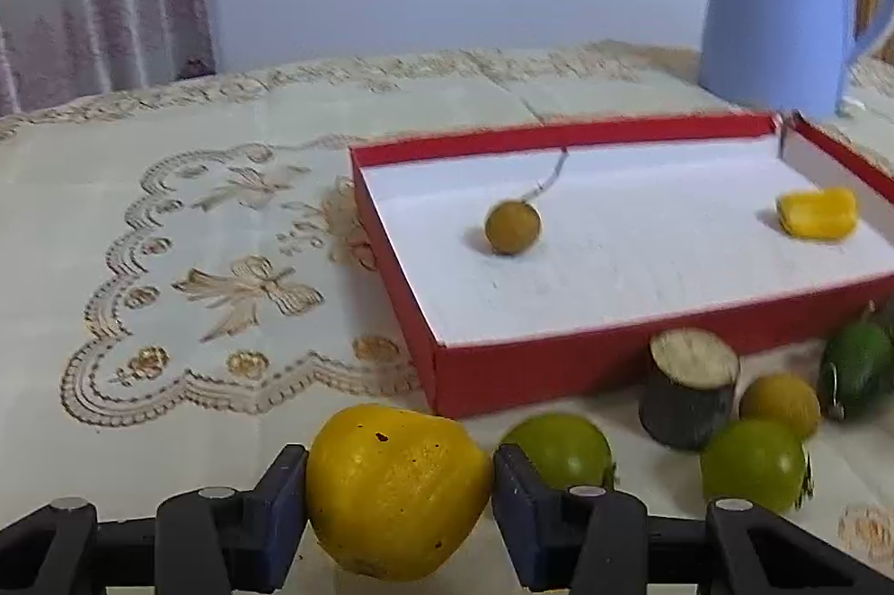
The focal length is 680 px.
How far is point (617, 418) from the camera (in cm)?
23.5
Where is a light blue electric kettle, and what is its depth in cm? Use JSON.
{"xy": [783, 45], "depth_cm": 50.7}
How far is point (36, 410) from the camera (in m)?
0.246
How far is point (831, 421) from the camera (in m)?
0.224
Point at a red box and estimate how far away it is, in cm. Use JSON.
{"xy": [678, 182], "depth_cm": 39.7}
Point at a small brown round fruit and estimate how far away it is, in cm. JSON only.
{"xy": [514, 223], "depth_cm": 31.8}
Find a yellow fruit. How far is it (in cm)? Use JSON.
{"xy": [399, 486], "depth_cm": 13.2}
